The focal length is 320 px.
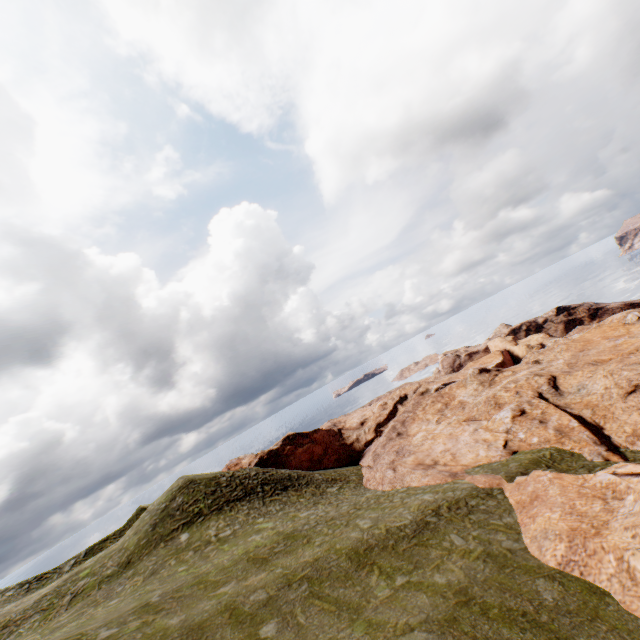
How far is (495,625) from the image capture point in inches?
423

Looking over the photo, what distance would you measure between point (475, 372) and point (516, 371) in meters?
6.08

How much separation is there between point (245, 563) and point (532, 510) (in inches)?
688

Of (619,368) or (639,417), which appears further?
(619,368)

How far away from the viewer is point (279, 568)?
18.2m

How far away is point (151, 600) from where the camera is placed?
18.4 metres

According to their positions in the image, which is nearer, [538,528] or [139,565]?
[538,528]

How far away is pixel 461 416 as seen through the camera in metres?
42.7

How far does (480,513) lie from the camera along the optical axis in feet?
62.8

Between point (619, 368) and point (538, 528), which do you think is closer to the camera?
point (538, 528)

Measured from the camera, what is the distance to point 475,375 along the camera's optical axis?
54.1m

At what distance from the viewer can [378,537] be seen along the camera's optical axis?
18.9 meters

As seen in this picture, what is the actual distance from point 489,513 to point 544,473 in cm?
410

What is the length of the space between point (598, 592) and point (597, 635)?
2186mm

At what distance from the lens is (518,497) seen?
19422mm

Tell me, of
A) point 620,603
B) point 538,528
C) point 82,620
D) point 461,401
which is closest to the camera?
point 620,603

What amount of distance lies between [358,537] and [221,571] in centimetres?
915

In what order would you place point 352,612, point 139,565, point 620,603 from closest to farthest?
point 620,603
point 352,612
point 139,565

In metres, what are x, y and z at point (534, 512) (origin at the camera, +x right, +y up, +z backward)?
(11.21, -10.06, -16.72)

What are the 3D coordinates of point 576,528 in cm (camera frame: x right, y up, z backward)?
(1127, -916, -1405)

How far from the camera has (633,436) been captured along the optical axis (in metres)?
24.4

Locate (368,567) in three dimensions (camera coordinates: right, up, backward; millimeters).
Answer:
(2470, -12605, -16297)

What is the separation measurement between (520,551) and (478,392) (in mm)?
38916
